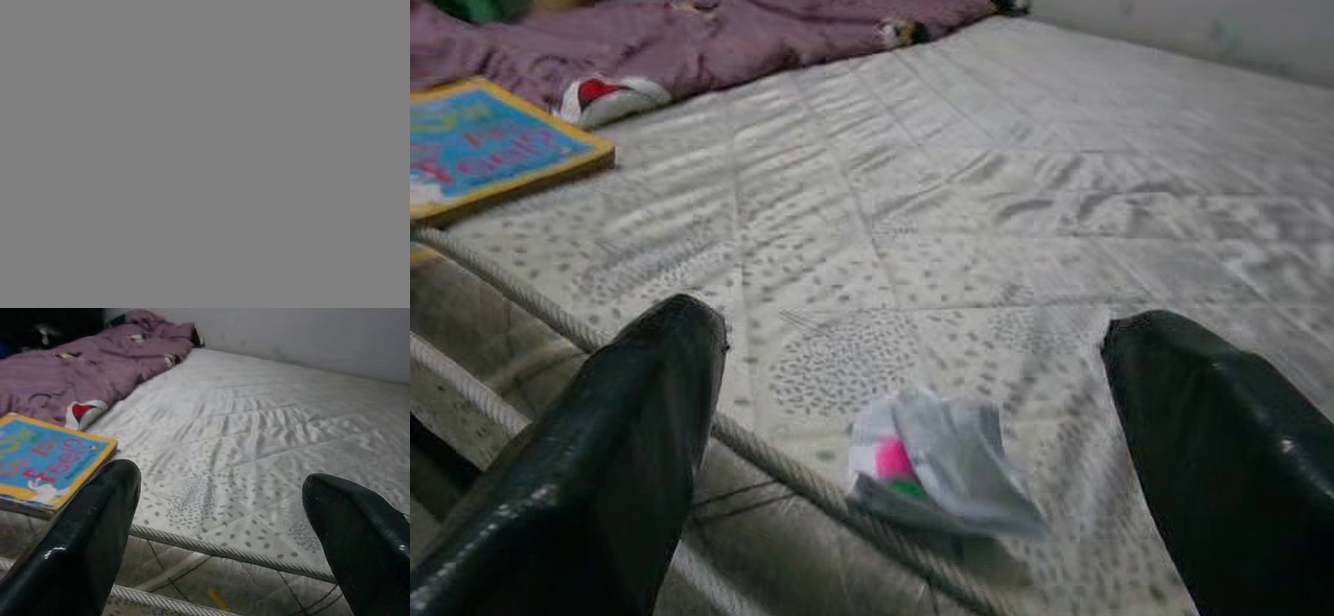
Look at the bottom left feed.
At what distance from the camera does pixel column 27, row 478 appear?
12.8in
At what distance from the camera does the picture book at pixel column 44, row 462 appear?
14.0in
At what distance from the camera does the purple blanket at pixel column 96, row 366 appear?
29.1in
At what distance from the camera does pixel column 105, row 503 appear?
2.7in
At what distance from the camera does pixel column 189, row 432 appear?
20.8in
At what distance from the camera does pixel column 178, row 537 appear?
11.5in
